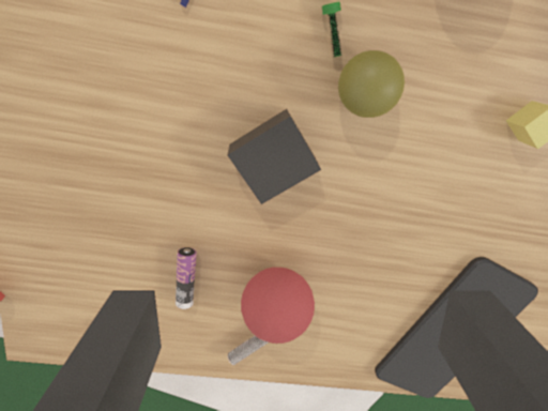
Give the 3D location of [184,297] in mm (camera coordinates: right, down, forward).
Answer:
(-71, 73, 297)

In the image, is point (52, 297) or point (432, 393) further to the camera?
point (432, 393)

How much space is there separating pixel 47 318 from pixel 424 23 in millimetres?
365

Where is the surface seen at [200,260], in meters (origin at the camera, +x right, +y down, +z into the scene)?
(-0.059, 0.044, 0.301)

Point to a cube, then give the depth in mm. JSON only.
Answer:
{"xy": [531, 124], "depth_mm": 246}

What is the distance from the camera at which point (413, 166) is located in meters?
0.276

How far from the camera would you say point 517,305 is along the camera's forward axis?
0.327 metres

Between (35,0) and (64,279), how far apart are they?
0.200 meters

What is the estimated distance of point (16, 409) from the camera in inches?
55.18

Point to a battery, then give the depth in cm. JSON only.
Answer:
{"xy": [185, 277], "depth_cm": 29.0}

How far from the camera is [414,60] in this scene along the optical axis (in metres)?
0.245

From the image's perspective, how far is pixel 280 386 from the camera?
369 mm

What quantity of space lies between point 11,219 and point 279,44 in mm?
232

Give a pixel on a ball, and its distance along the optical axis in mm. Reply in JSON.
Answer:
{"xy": [371, 84], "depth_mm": 212}

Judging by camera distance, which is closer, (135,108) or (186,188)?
(135,108)

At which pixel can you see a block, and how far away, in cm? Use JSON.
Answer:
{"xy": [273, 157], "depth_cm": 24.0}

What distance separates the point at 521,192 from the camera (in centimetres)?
29.0

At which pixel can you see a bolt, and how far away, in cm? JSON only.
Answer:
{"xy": [334, 27], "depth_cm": 22.8}

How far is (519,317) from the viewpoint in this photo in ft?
1.128

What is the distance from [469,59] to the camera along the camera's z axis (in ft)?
0.809

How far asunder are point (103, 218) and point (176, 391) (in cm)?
19.3

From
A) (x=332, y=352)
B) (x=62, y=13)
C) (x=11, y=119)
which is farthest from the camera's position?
(x=332, y=352)

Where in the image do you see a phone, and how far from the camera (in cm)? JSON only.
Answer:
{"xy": [420, 341], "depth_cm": 33.9}
